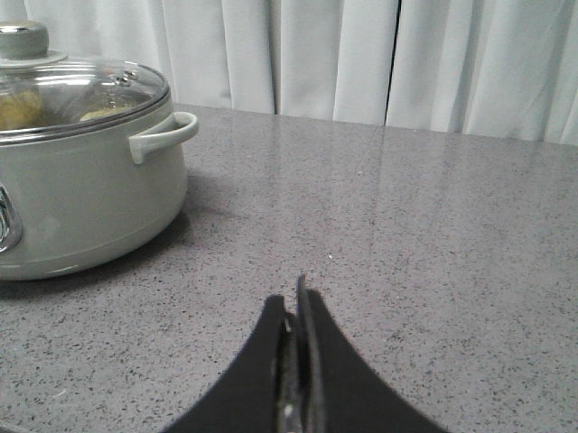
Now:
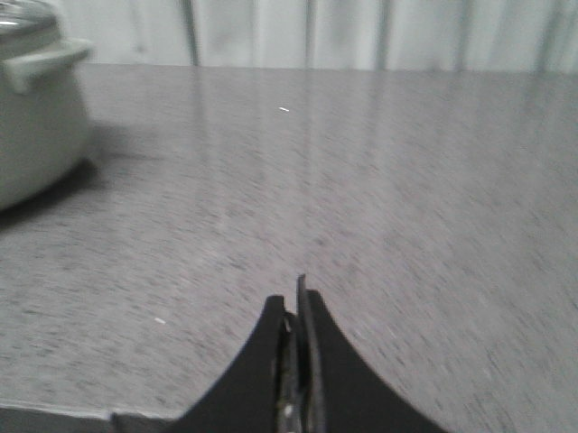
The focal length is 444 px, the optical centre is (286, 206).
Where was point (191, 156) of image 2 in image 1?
[271, 217]
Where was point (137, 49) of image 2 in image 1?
[224, 94]
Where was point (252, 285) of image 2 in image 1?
hidden
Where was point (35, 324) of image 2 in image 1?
[137, 382]
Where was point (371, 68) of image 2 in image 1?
[448, 131]
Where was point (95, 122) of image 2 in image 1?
[187, 170]
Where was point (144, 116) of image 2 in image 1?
[229, 168]
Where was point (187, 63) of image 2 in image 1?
[269, 111]
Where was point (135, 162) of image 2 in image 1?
[221, 219]
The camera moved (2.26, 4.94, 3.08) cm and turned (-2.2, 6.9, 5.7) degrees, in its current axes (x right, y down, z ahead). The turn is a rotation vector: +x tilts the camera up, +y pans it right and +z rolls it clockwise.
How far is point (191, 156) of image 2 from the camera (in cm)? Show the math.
Same point in image 1: (271, 217)
Lens distortion: small
With the camera's turn undone = (271, 217) rotated by (2.2, -6.9, -5.7) degrees = (217, 204)
Shift in y = 204 - 156 = 48 px
Pixels from centre = 204 - 206 = -2 px
Depth = (focal length × move down - pixels from centre × move ahead) / shift = (444 × 4.94 - (-2) × 3.08) / 48 = (2193.36 - (-6.16)) / 48 = 2199.52 / 48 = 45.8 cm
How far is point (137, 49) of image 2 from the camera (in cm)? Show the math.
Same point in image 1: (224, 94)
Lens distortion: small
With the camera's turn undone = (224, 94) rotated by (2.2, -6.9, -5.7) degrees = (155, 82)
Shift in y = 82 - 49 = 33 px
Pixels from centre = 82 - 206 = -124 px
Depth = (focal length × move down - pixels from centre × move ahead) / shift = (444 × 4.94 - (-124) × 3.08) / 33 = (2193.36 - (-381.92)) / 33 = 2575.28 / 33 = 78.0 cm
